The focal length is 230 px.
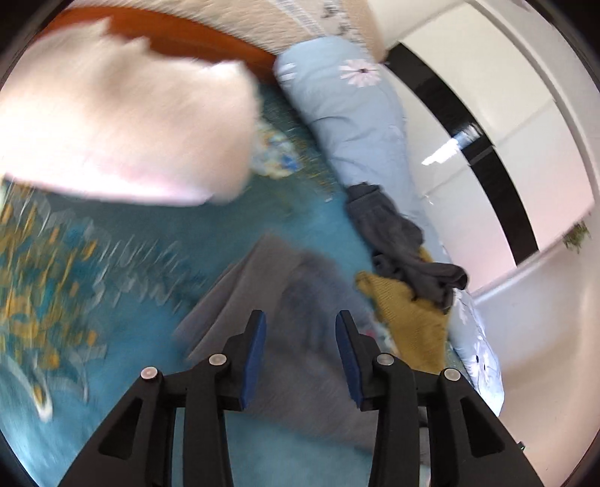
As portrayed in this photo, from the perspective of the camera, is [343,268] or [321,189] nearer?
[343,268]

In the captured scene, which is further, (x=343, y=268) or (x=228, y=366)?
(x=343, y=268)

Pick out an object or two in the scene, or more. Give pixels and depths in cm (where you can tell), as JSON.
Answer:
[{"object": "wooden headboard", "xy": [168, 33]}, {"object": "white wardrobe", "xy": [506, 131]}, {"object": "dark grey garment", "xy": [397, 239], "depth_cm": 53.0}, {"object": "teal floral bedspread", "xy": [75, 262]}, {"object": "grey knitted garment", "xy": [296, 318]}, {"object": "mustard knit", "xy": [408, 318], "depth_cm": 40.5}]

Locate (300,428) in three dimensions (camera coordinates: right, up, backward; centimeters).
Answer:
(0.1, -18.2, -19.4)

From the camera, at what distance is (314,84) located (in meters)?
0.577

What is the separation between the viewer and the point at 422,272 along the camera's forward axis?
0.452 m

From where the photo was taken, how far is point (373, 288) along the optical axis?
405mm

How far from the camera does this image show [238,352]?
8.3cm

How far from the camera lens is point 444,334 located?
0.449 metres

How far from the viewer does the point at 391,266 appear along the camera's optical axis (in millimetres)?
489

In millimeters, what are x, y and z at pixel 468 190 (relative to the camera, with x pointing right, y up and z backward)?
(1318, 515, -1379)

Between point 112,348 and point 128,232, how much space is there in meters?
0.111

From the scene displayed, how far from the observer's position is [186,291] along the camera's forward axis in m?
0.199

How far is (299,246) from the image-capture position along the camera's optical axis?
1.167 ft

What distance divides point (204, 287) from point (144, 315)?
0.231ft

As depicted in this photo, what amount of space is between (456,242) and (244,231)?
1.897m

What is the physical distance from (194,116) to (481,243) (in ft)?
6.821

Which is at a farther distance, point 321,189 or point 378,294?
point 321,189
